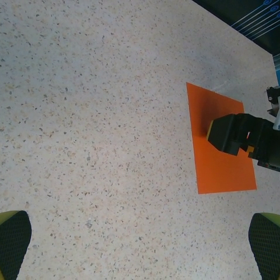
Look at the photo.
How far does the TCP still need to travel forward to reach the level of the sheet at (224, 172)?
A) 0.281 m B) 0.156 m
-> A)
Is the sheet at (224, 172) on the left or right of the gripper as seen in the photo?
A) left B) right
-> B)
